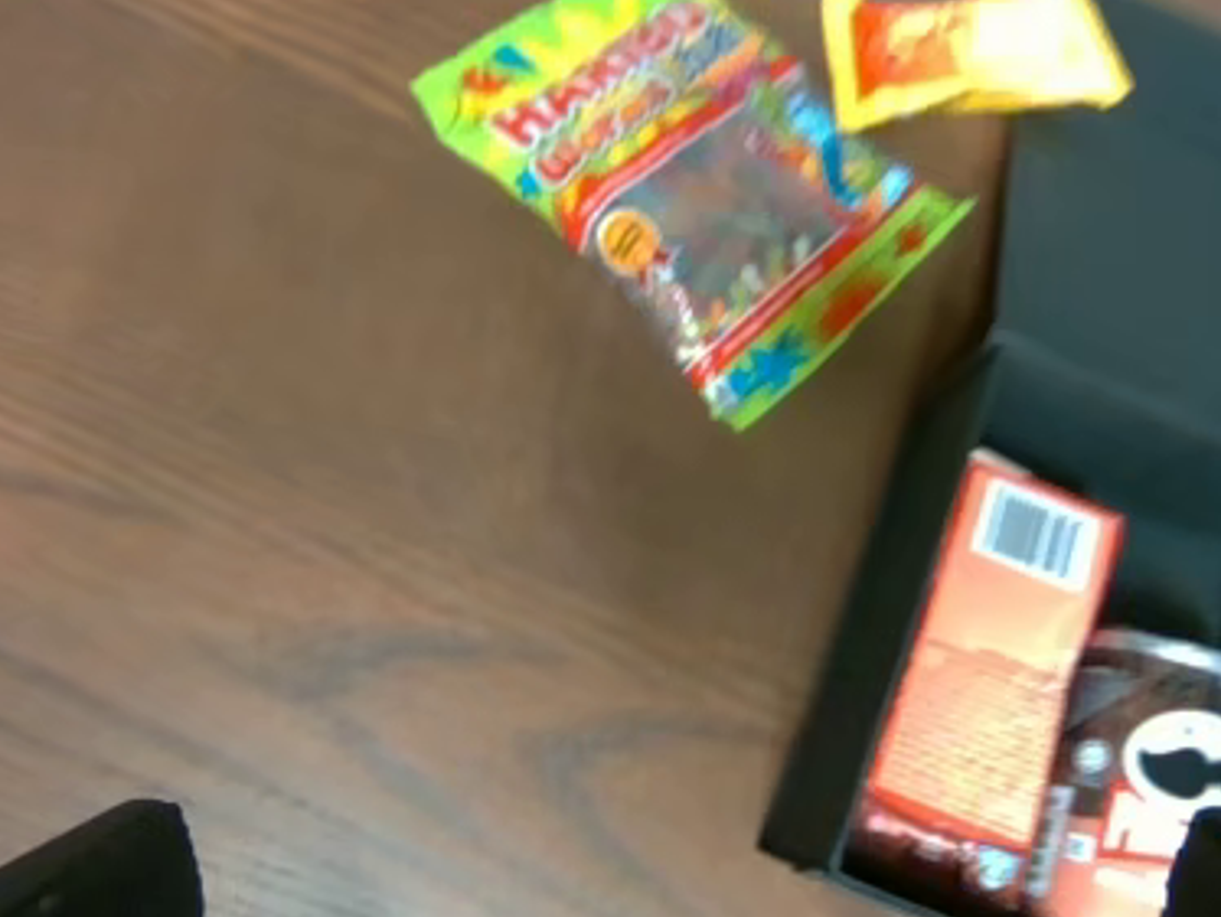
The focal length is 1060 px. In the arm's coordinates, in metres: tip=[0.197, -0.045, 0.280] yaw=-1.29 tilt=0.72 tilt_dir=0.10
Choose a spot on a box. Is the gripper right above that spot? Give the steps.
Box: at (1206, 373)
Spot straight below the gripper: (540, 785)
Offset right in the image ≈ 0.221 m
Offset up in the image ≈ 0.141 m
Image right, in the arm's axes = (cos(yaw), sin(yaw)) = (cos(-1.29), sin(-1.29)) = (0.277, -0.961)
Image up, in the arm's axes = (-sin(yaw), cos(yaw)) = (0.961, 0.277)
Move = offset right · image right + offset up · image up = 0.221 · (0.277, -0.961) + 0.141 · (0.961, 0.277) = (0.197, -0.173) m
New position = tip + move = (0.197, -0.045) + (0.197, -0.173) = (0.394, -0.218) m
Length of the move = √(0.197² + (-0.173)²) = 0.262 m
Lined up (within 0.02 m)? 0.262 ≥ 0.02, so no
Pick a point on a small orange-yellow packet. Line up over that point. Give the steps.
Small orange-yellow packet: at (997, 50)
Spot straight below the gripper: (540, 785)
Offset right in the image ≈ 0.175 m
Offset up in the image ≈ 0.298 m
Image right, in the arm's axes = (cos(yaw), sin(yaw)) = (cos(-1.29), sin(-1.29)) = (0.277, -0.961)
Image up, in the arm's axes = (-sin(yaw), cos(yaw)) = (0.961, 0.277)
Move = offset right · image right + offset up · image up = 0.175 · (0.277, -0.961) + 0.298 · (0.961, 0.277) = (0.335, -0.086) m
New position = tip + move = (0.197, -0.045) + (0.335, -0.086) = (0.532, -0.131) m
Length of the move = √(0.335² + (-0.086)²) = 0.346 m
Lined up before moving (within 0.02 m)? 0.346 ≥ 0.02, so no
